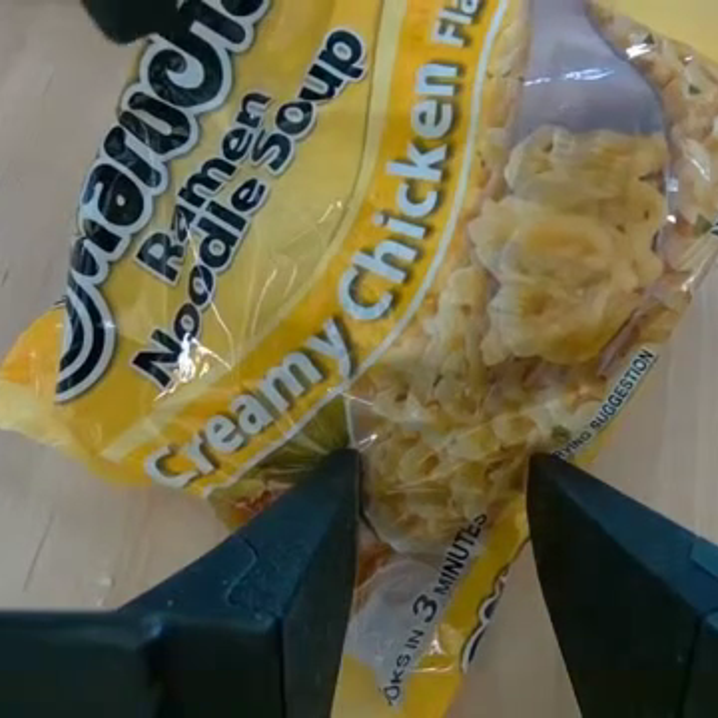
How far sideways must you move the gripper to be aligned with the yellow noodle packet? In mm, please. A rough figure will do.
Left 9 mm.
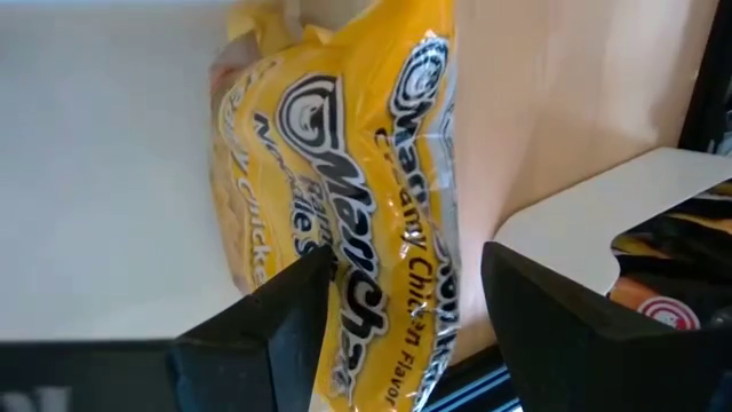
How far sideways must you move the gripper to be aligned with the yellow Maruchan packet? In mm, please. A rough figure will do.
Left 18 mm.
